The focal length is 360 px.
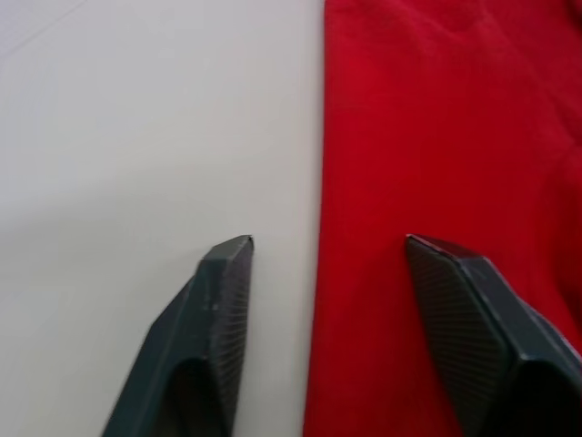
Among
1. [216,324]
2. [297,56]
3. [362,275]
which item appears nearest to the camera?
[216,324]

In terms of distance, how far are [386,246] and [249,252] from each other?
0.036 metres

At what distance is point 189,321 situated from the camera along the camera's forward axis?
0.203 ft

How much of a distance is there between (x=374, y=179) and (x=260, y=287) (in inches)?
1.73

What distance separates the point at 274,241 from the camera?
0.105 meters

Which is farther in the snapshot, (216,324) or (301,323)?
(301,323)

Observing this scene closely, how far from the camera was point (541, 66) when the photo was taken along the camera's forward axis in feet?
0.403

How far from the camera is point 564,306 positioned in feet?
0.299

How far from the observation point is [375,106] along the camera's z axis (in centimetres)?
11.5

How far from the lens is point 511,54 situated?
0.411ft

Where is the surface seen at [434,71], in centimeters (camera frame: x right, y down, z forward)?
(4.9, -5.0, 12.1)

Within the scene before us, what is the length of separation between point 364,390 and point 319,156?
0.069 metres

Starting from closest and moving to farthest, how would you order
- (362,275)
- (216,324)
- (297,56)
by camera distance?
(216,324) < (362,275) < (297,56)

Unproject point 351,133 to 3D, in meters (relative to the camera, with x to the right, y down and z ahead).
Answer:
(0.018, -0.026, 0.109)

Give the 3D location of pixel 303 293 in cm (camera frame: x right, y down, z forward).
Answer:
(0.3, 2.1, 9.7)

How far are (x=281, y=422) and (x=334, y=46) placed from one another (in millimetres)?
119

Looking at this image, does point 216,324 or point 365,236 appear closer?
point 216,324

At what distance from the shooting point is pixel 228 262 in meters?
0.073

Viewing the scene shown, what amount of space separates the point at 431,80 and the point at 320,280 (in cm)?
7.9

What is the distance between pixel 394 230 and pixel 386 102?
0.045 metres

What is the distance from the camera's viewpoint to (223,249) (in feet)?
0.258

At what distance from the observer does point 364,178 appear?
0.102m
